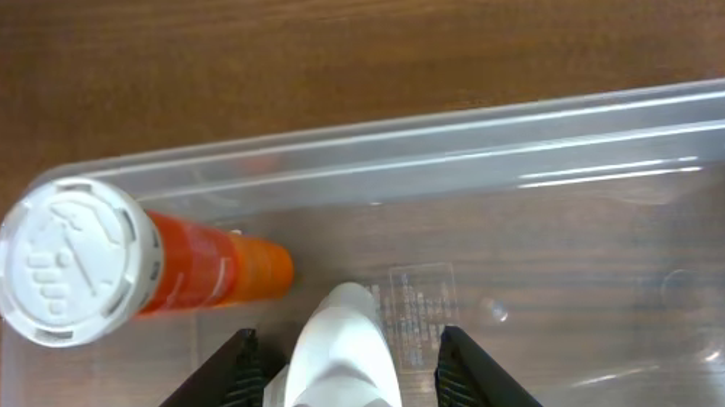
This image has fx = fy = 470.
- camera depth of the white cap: 93 millimetres
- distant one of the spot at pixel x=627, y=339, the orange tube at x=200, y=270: the spot at pixel x=627, y=339
